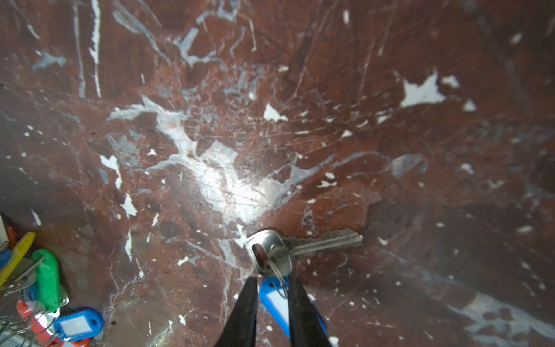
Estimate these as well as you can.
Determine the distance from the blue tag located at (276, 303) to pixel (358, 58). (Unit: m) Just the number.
0.111
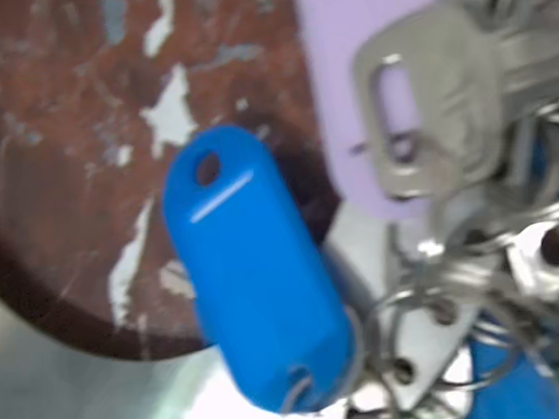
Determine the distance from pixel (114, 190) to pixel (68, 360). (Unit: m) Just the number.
0.031
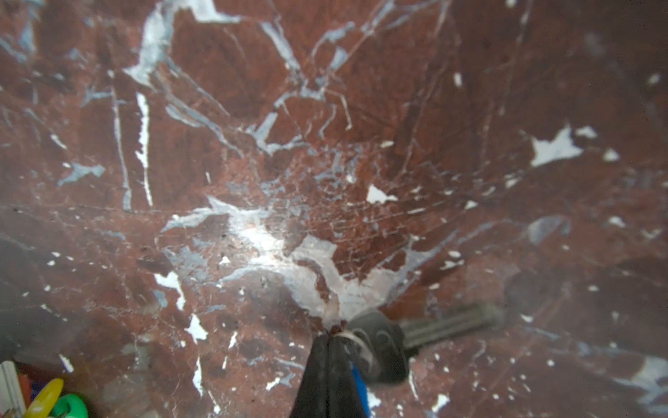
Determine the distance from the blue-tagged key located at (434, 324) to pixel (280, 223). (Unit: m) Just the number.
0.067
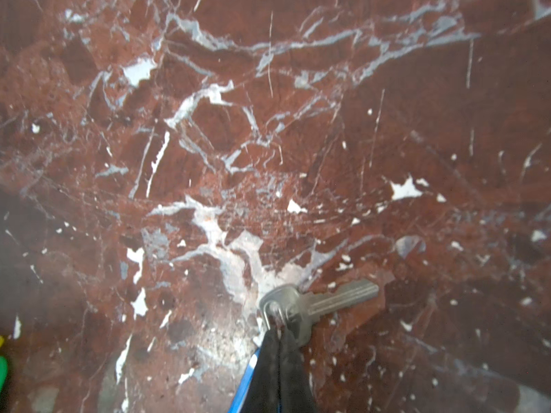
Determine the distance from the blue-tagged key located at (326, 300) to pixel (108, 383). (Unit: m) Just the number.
0.122
